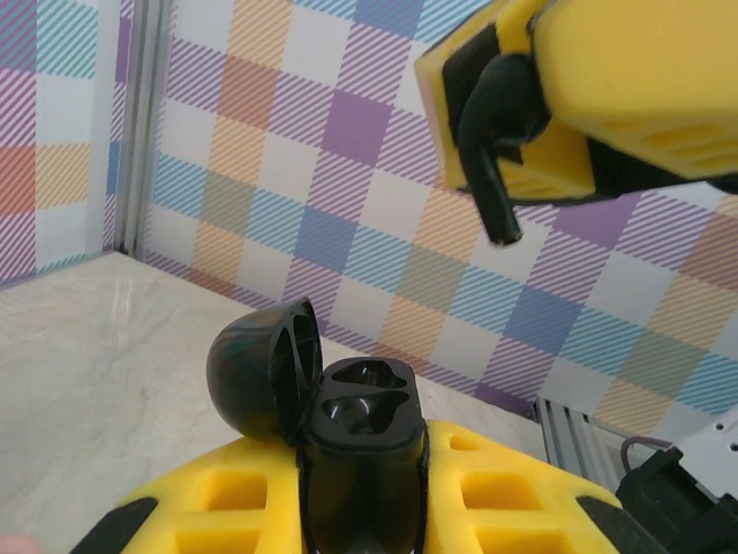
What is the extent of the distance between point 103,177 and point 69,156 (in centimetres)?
7.6

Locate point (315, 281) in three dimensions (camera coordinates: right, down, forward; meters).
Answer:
(-0.077, 0.004, 0.744)

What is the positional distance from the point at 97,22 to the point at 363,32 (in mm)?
358

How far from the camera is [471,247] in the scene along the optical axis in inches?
26.18

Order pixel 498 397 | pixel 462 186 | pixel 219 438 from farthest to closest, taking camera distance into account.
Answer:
1. pixel 498 397
2. pixel 219 438
3. pixel 462 186

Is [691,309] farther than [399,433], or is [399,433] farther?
[691,309]

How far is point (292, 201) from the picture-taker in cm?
71.4

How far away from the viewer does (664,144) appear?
0.08 m

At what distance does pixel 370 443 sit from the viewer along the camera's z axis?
6.8 cm

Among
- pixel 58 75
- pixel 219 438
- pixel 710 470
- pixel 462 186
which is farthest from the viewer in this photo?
pixel 58 75

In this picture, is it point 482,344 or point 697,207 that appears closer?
point 697,207

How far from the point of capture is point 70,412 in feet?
1.39

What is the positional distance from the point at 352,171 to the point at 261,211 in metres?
0.17

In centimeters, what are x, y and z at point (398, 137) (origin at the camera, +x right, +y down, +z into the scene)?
(5.1, -20.0, 64.4)

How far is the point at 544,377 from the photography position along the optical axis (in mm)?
695

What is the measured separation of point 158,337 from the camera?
1.855 ft

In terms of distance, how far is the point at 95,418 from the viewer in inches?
16.74

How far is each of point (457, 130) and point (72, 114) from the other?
2.300 feet

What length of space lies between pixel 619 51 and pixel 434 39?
1.978 feet

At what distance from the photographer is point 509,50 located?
0.302 ft

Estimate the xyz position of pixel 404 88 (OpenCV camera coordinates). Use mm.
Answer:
(58, -262, 622)

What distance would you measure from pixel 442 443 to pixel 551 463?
22.54 inches

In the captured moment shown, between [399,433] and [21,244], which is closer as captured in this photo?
[399,433]
